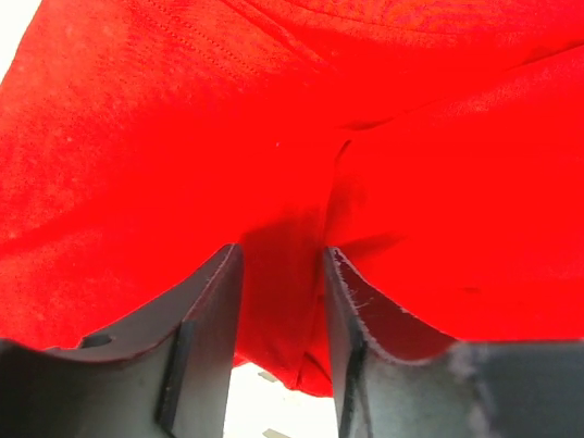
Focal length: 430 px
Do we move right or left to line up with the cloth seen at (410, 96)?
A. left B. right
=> B.
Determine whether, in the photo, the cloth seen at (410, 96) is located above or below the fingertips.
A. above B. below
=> A.
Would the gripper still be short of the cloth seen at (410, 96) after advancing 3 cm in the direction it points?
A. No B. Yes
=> B.
